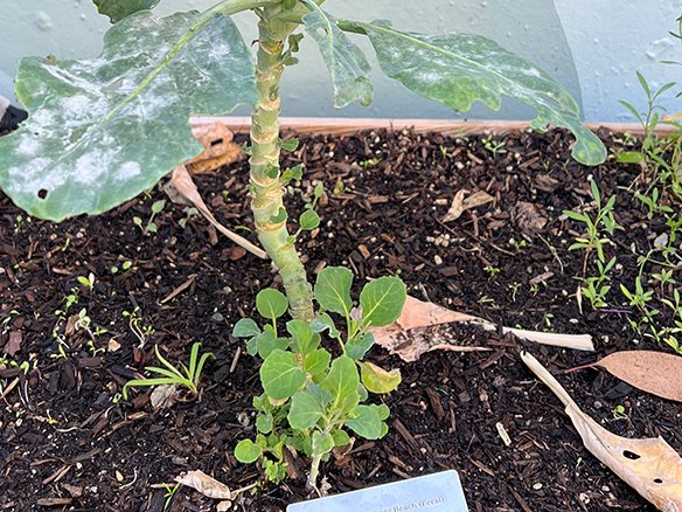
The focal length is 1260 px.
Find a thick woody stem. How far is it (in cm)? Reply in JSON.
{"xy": [272, 163], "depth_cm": 66.2}
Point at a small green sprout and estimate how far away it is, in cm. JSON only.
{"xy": [174, 372], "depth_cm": 72.0}
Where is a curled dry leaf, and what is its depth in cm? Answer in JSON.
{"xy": [681, 489], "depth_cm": 66.9}
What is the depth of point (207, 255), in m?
0.81
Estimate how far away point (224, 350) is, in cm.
74.8
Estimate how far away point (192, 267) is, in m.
0.80
